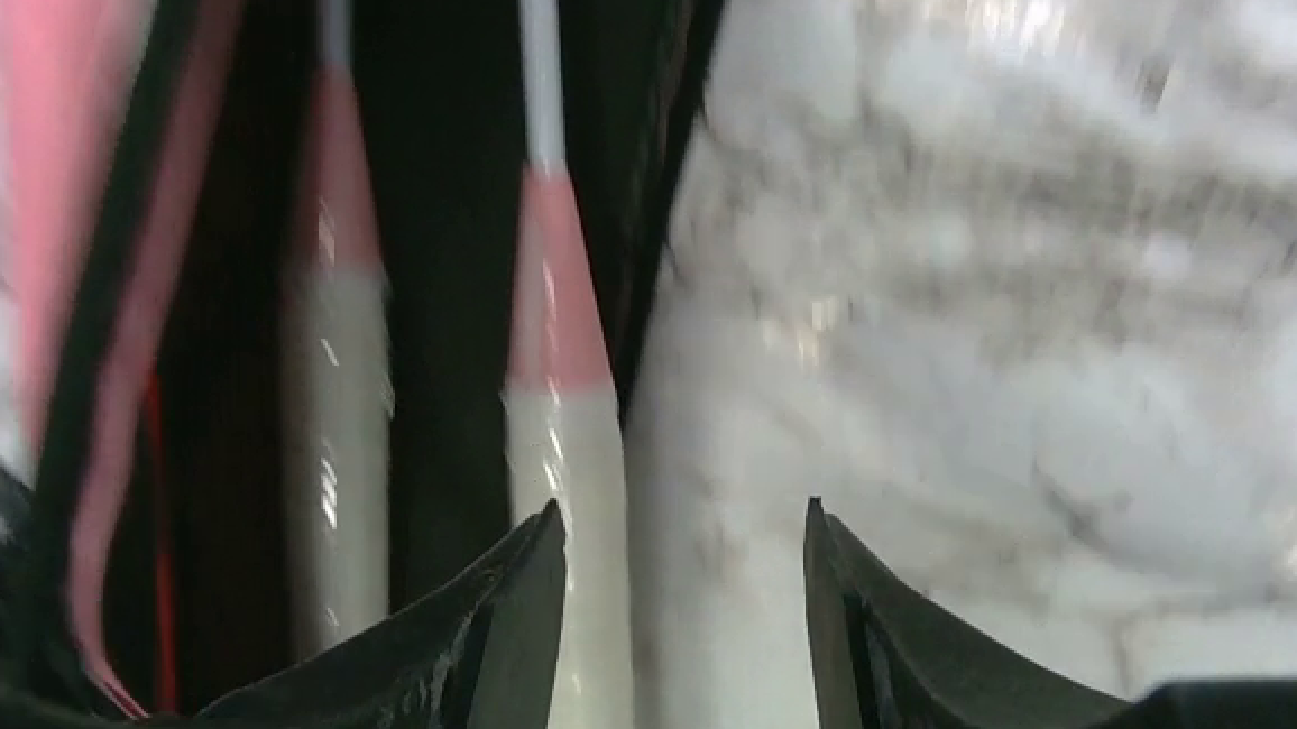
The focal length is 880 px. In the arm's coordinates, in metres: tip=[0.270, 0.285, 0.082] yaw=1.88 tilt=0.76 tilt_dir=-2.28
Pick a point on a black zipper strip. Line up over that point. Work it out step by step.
Black zipper strip: pixel (43, 644)
Going straight down, the gripper lands at: (819, 436)
Offset right in the picture ≈ -0.080 m
Offset up in the picture ≈ -0.011 m
Picture right, in the arm's axes = (cos(yaw), sin(yaw)) = (cos(1.88), sin(1.88)) = (-0.304, 0.953)
Picture up, in the arm's axes = (-sin(yaw), cos(yaw)) = (-0.953, -0.304)
Move = offset right × picture right + offset up × picture up = -0.080 × (-0.304, 0.953) + (-0.011) × (-0.953, -0.304) = (0.035, -0.073) m
Goal = tip + move = (0.270, 0.285) + (0.035, -0.073) = (0.305, 0.212) m
Distance to move = √(0.035² + (-0.073)²) = 0.081 m
Already lined up (within 0.02 m)? 0.081 ≥ 0.02, so no
